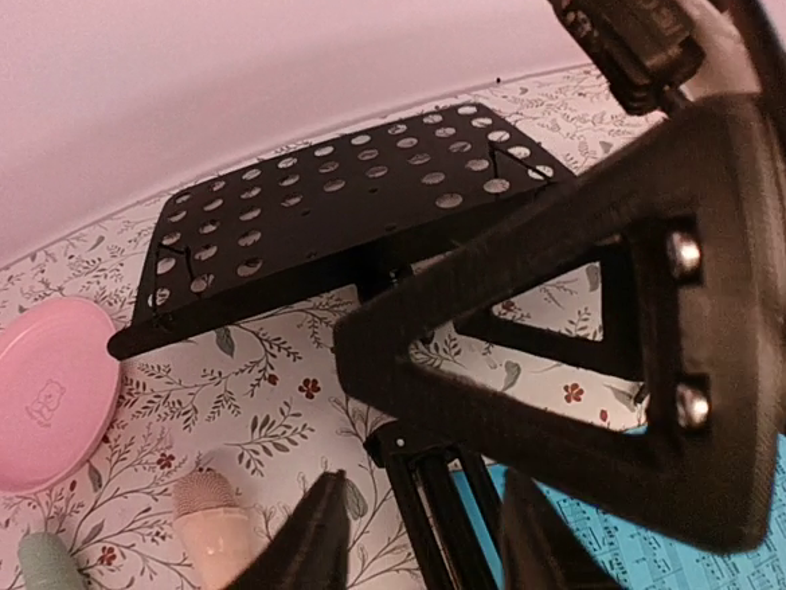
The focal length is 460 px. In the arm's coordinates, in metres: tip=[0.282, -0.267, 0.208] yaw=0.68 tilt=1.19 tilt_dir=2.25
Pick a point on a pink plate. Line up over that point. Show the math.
Pink plate: pixel (58, 375)
Going straight down, the gripper lands at: (423, 557)
Gap right in the image ≈ -0.333 m
Gap up in the image ≈ 0.115 m
Image right, in the arm's axes = (cos(yaw), sin(yaw)) = (cos(0.68), sin(0.68)) = (0.778, 0.629)
Image up, in the arm's axes = (-sin(yaw), cos(yaw)) = (-0.629, 0.778)
Move = gap right · image right + gap up · image up = -0.333 · (0.778, 0.629) + 0.115 · (-0.629, 0.778) = (-0.331, -0.120) m
New position = tip + move = (0.282, -0.267) + (-0.331, -0.120) = (-0.049, -0.387) m
Length of the move = √((-0.331)² + (-0.120)²) = 0.352 m
Lined up before moving (within 0.02 m)? 0.352 ≥ 0.02, so no
